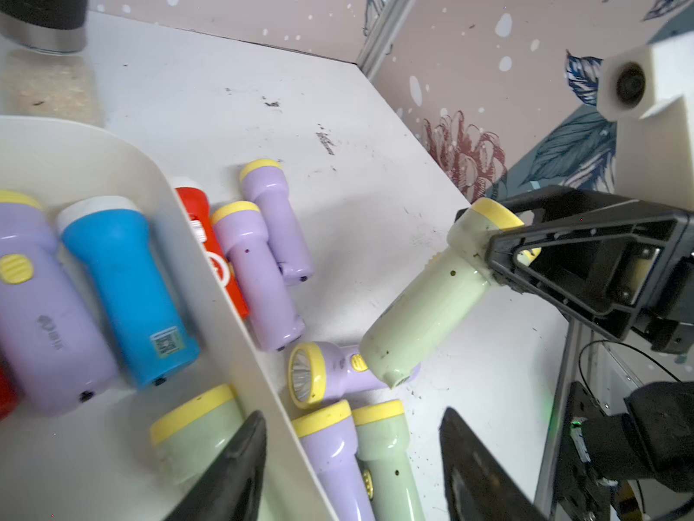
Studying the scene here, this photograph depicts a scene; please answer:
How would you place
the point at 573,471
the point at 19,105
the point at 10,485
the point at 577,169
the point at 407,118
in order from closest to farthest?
the point at 10,485 → the point at 19,105 → the point at 573,471 → the point at 577,169 → the point at 407,118

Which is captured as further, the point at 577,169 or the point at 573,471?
the point at 577,169

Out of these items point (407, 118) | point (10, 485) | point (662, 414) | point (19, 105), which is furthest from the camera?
point (407, 118)

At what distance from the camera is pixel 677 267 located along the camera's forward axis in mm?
136

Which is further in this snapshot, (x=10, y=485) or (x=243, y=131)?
(x=243, y=131)

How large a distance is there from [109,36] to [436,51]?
59.1 cm

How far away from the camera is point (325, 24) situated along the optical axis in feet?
1.970

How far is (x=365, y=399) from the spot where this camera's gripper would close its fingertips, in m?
0.186

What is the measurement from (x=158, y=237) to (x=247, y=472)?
0.612ft

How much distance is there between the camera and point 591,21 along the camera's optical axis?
46.5 cm

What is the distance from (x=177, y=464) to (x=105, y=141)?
0.608 feet

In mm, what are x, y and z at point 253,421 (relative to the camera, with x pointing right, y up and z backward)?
(-28, -45, -88)

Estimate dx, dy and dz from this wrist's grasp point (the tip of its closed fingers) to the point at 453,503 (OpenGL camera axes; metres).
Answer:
(0.029, -0.017, 0.012)

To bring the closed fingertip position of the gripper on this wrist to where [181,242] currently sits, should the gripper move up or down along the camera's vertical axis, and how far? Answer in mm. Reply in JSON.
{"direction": "up", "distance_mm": 60}

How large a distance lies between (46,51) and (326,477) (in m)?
0.321

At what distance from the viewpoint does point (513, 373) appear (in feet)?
1.306

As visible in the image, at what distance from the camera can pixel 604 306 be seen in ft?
0.485

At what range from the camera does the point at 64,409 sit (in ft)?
0.508

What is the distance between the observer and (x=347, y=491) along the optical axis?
190mm

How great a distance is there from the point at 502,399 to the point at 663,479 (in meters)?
0.148

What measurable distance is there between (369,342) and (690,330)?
0.160 m

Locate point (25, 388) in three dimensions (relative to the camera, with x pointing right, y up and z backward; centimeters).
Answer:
(-15.8, -5.9, -14.8)

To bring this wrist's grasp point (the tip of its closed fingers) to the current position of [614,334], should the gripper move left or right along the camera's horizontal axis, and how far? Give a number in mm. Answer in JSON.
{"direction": "right", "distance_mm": 135}

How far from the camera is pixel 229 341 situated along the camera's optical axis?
0.582 feet

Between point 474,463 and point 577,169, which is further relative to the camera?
point 577,169

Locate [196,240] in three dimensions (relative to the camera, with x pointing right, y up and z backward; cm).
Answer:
(-9.1, 1.2, -18.0)

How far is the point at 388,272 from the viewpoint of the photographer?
1.228ft
